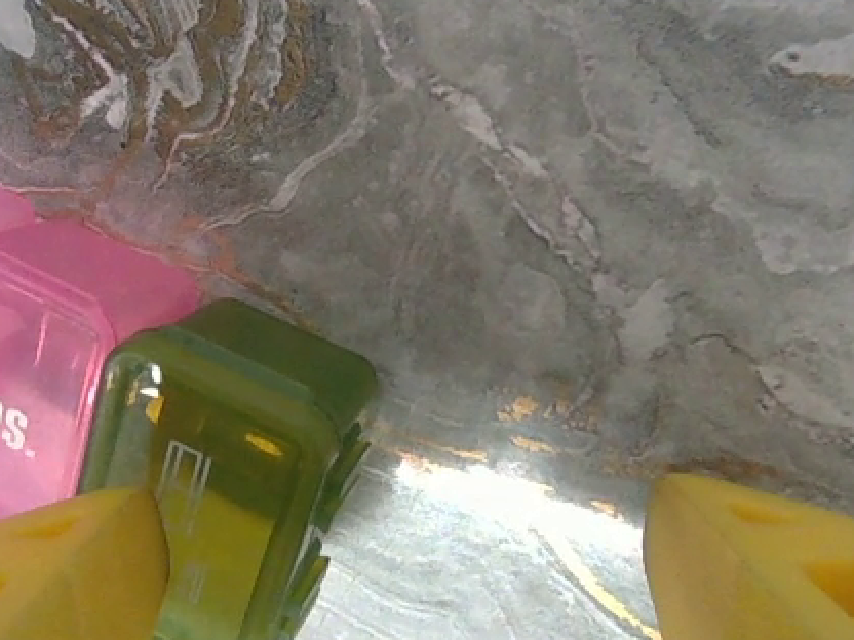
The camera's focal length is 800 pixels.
What's the along-axis gap between the gripper tips and the pink lid at column 25, row 308? Answer: 0.013 m.
I need to center on the cap at column 235, row 411. Shift left or right? Answer: Left.
The pink lid at column 25, row 308 - right of the hand or not? (Y/N) Answer: N.
